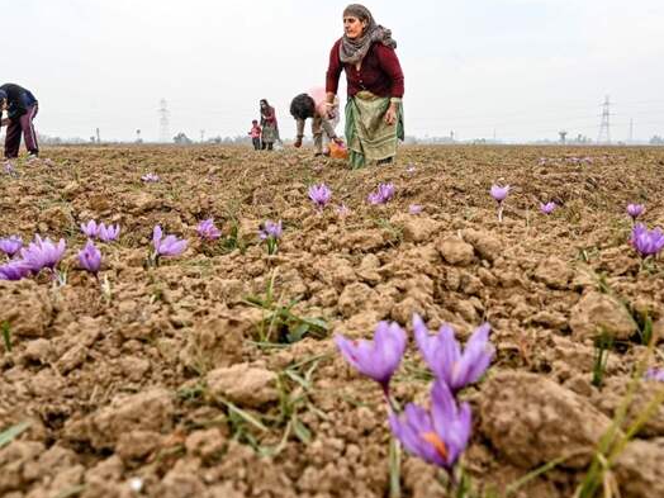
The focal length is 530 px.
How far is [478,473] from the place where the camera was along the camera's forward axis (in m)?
0.82

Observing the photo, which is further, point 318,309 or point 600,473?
point 318,309

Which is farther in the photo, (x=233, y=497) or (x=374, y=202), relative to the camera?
(x=374, y=202)

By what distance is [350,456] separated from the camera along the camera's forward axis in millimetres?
852

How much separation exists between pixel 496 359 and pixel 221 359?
59cm

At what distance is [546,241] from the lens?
2097 mm

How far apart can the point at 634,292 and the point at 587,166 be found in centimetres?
482

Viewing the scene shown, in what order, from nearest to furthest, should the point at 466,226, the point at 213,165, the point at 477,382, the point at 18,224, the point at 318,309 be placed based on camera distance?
the point at 477,382
the point at 318,309
the point at 466,226
the point at 18,224
the point at 213,165

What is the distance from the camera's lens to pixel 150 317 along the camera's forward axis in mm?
1266

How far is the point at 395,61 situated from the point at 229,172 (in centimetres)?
219

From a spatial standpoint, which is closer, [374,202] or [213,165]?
[374,202]

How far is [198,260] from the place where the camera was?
1892mm

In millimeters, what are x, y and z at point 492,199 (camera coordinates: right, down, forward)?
(1025, -317, 3421)

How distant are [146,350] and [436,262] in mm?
907

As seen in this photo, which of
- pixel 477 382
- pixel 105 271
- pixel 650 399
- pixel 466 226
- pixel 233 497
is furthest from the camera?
pixel 466 226

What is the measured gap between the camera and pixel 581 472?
789 mm

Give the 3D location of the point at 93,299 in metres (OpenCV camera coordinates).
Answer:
(-0.66, 0.14, 1.42)

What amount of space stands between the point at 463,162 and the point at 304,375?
6.44 meters

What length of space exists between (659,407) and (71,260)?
168 cm

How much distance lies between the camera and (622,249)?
1846 mm

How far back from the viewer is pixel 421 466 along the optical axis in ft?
2.61

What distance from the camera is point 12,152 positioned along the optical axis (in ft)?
25.3

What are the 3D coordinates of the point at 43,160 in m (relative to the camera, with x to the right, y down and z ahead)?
(-3.77, -1.16, 6.73)
